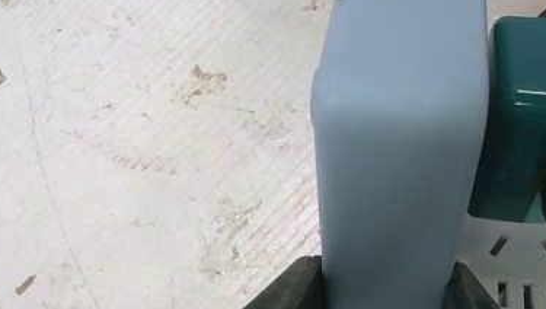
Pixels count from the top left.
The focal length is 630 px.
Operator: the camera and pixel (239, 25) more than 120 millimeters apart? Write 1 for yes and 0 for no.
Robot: 1
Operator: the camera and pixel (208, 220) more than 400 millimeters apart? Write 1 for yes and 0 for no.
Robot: 0
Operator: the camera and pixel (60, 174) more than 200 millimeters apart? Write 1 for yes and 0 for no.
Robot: 1
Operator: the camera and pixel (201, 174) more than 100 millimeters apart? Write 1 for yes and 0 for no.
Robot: 1
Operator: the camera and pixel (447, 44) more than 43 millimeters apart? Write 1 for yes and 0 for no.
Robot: 1
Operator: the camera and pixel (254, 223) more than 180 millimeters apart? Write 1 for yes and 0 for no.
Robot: 1
